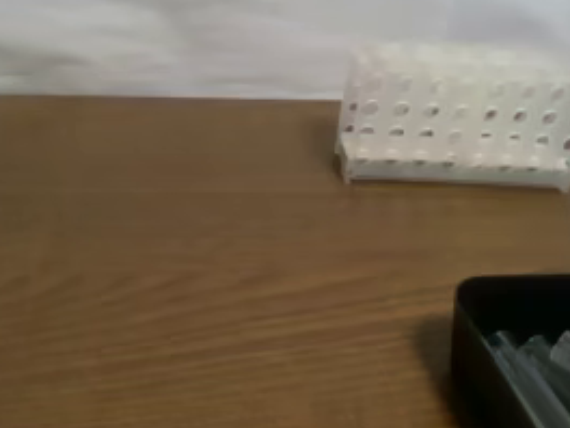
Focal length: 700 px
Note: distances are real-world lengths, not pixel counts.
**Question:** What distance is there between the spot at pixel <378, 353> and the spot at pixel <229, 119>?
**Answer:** 29.0 centimeters.

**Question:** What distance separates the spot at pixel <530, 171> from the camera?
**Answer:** 53.8 centimeters.

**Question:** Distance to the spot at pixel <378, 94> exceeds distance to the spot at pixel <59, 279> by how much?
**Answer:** 9.6 centimeters.

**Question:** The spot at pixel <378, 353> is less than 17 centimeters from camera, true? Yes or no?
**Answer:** No.

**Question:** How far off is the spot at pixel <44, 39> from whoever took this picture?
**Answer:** 58.4 centimeters.

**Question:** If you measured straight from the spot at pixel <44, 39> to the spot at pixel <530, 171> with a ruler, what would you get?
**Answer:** 41.1 centimeters.

